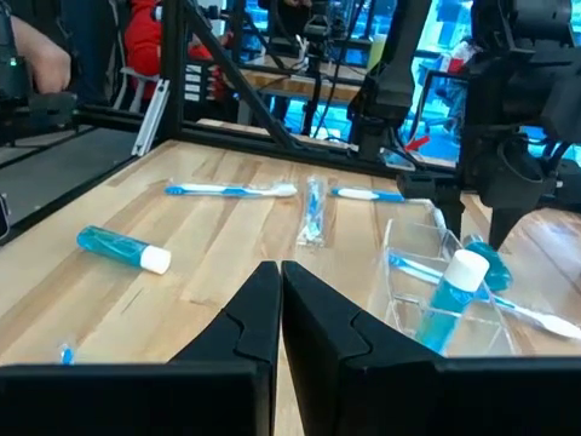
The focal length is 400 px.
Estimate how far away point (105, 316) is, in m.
0.314
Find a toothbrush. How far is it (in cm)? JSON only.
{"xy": [281, 189], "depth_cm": 56.6}
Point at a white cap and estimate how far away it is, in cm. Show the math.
Location: (470, 265)
Endpoints: (457, 288), (475, 253)
Size in the image = sqrt((475 - 457)**2 + (288 - 253)**2) = 39 px
Real size ~ 2.4 cm
Depth = focal length * real size / size in the image = 400 * 2.4 / 39 = 24.6 cm
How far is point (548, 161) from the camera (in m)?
0.374
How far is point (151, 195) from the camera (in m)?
0.520
